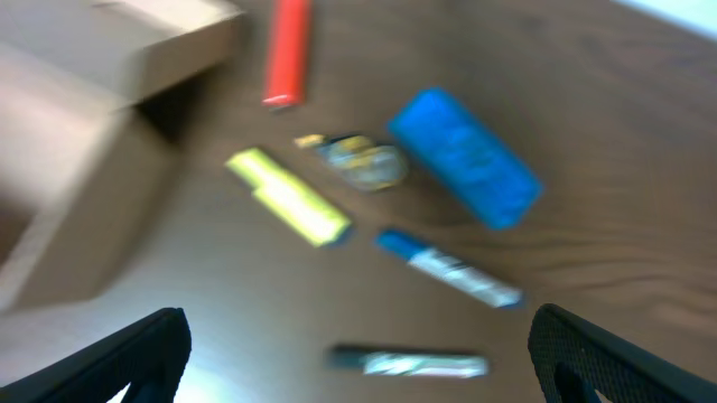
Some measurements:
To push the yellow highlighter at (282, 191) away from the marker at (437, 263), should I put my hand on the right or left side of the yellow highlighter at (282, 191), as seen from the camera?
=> right
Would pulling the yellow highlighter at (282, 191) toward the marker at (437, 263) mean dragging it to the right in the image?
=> yes
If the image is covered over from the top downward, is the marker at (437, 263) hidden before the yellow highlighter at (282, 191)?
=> no
